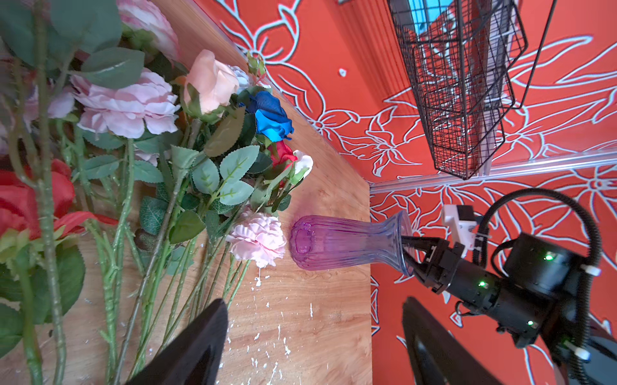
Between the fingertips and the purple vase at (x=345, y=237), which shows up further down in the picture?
the fingertips
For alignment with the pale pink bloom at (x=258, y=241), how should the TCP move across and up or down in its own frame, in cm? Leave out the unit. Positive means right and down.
-6.5, 8.7
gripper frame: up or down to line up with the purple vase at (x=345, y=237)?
down
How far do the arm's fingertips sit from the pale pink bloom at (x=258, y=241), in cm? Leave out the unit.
18.2
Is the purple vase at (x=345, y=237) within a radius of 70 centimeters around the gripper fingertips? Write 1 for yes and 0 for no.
1
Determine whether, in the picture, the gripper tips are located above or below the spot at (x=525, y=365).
above
